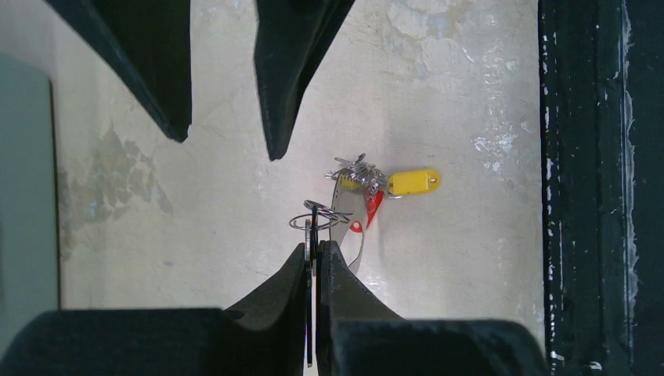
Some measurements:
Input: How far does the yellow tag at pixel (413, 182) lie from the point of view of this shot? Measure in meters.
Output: 0.311 m.
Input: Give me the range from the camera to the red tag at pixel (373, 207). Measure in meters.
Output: 0.320 m.
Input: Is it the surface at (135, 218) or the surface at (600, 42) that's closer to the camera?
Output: The surface at (600, 42).
